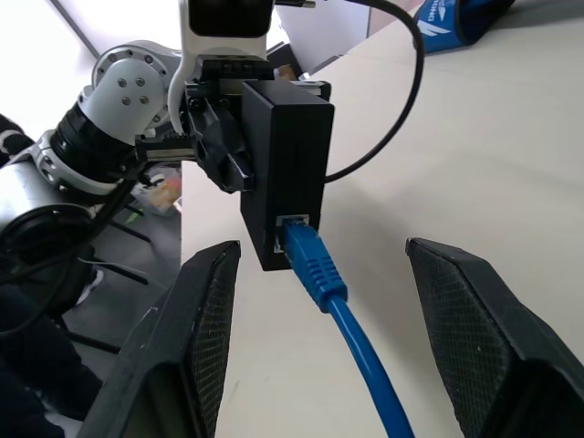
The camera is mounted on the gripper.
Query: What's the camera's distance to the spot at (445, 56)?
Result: It's about 459 millimetres away.
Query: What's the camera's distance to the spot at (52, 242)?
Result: It's about 255 millimetres away.
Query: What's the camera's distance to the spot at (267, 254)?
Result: It's about 128 millimetres away.
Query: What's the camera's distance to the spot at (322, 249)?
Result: It's about 104 millimetres away.
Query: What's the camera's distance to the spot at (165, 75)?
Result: It's about 232 millimetres away.
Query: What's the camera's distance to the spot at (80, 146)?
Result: It's about 235 millimetres away.
